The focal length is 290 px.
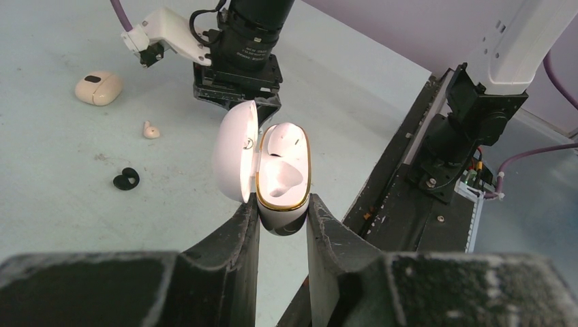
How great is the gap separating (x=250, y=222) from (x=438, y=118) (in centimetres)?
51.5

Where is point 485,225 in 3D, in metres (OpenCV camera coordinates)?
(0.276, 0.087, 0.411)

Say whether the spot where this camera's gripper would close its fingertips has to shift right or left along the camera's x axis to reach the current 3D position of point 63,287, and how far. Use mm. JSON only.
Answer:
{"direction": "left", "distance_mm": 23}

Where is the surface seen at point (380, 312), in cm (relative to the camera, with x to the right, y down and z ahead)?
(1.2, 2.1, 4.0)

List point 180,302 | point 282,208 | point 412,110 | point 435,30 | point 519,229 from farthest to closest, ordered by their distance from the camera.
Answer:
point 435,30 → point 412,110 → point 519,229 → point 282,208 → point 180,302

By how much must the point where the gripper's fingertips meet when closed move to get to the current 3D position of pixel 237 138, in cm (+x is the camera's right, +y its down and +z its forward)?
(-1.8, -2.8, -3.6)

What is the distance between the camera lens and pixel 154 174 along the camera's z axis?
338mm

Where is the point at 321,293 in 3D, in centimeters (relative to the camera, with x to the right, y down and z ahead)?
(0.8, 3.6, 8.2)

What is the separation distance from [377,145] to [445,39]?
14.97 inches

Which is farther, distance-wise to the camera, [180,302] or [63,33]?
[63,33]

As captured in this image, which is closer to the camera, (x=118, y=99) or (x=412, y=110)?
(x=118, y=99)

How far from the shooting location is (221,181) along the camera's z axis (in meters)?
0.112

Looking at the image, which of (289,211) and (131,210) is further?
(131,210)

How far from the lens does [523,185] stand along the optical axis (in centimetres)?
48.7

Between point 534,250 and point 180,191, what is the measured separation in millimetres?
481

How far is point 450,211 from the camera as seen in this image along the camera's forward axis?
0.407 meters

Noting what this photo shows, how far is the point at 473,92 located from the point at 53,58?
565 mm

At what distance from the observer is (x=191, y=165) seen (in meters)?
0.357

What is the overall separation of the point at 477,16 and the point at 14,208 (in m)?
0.805

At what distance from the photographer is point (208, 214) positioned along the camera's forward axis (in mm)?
324

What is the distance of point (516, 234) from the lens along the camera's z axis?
1.361 ft

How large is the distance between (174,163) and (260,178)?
0.869 ft

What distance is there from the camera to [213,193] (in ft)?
1.120

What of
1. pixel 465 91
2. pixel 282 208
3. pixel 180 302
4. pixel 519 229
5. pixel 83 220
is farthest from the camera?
pixel 519 229

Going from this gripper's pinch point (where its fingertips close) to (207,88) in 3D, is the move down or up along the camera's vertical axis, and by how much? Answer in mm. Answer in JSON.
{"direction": "up", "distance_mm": 97}

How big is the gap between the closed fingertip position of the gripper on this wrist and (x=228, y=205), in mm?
203

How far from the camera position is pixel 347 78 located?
1.843 feet
